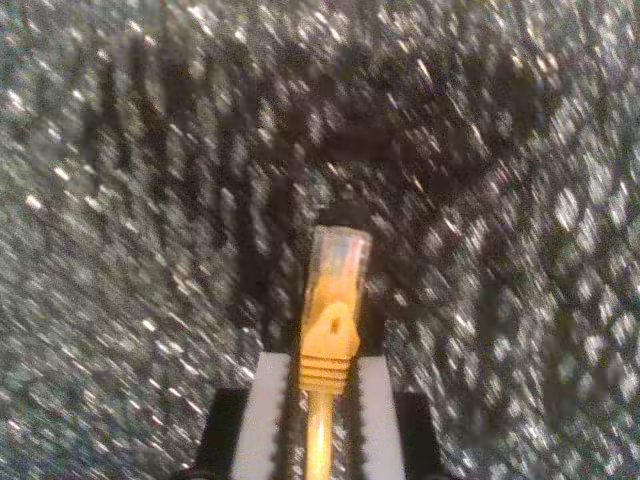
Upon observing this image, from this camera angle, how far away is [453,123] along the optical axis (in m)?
0.13

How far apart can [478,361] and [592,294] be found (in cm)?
3.2

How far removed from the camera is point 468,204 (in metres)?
0.14

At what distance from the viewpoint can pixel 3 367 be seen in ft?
0.49

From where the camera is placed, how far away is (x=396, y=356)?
0.505 feet

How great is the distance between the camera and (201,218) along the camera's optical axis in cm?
13.6

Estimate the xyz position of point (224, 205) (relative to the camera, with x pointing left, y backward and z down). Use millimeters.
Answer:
(23, -134, -7)

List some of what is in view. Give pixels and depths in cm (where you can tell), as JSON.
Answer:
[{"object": "cable", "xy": [330, 331]}, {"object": "mat", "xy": [121, 200], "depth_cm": 13.3}]

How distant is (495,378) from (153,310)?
8.8 cm

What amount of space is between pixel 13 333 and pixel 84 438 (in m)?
0.04

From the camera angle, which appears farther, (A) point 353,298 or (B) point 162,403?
(B) point 162,403

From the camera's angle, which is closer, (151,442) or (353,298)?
(353,298)

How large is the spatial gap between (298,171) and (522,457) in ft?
0.35

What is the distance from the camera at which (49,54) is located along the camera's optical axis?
12.0 centimetres

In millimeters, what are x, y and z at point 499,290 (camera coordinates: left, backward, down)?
(-41, -147, 13)

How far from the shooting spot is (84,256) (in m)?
0.14

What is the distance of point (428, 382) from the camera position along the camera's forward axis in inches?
6.22

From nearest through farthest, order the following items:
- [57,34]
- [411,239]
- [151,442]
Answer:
[57,34] < [411,239] < [151,442]
